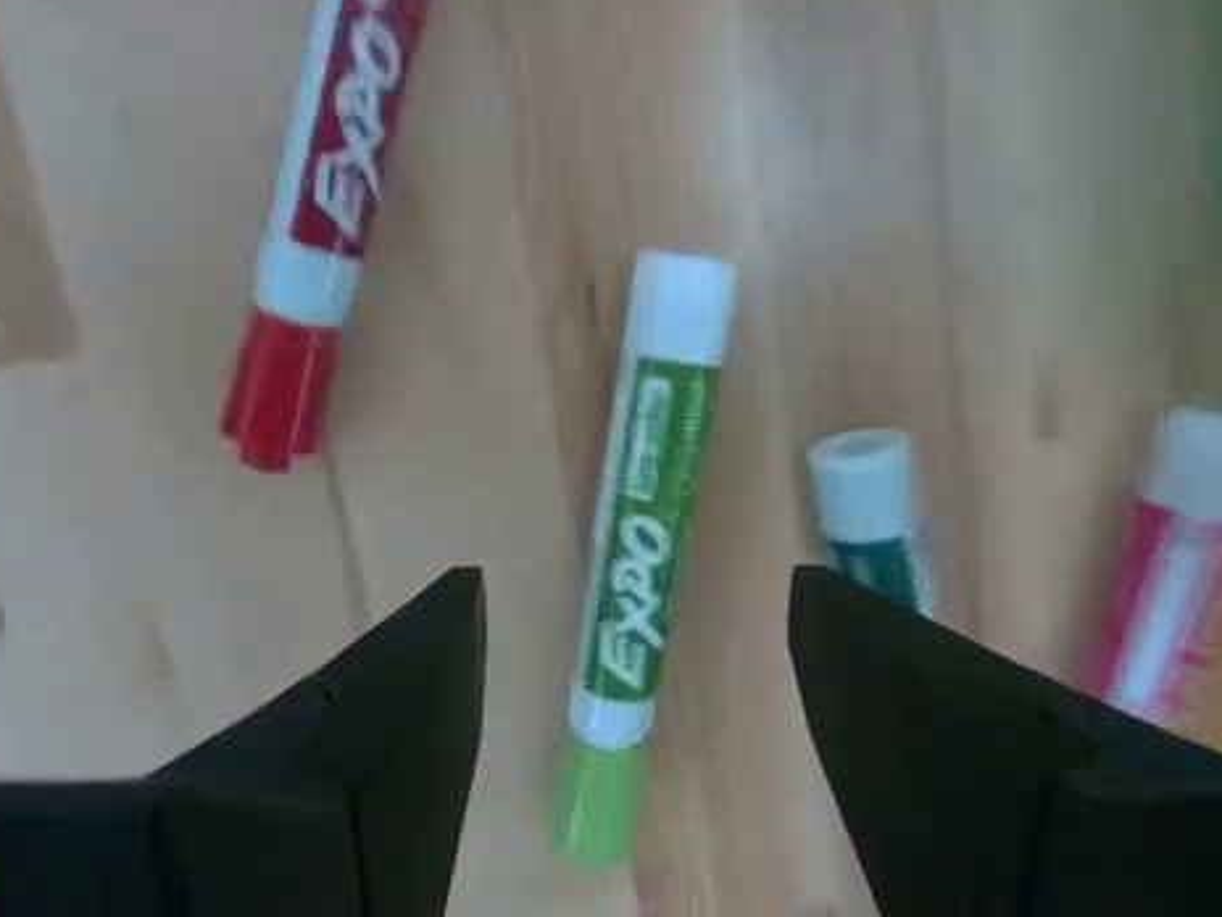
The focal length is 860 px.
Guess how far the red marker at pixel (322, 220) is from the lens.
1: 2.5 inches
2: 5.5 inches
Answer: 2
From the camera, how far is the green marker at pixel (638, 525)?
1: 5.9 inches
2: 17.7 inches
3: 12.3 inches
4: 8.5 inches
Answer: 1
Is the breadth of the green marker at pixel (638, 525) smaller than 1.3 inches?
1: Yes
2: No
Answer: 1
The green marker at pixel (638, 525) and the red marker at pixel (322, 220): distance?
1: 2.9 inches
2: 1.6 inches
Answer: 1
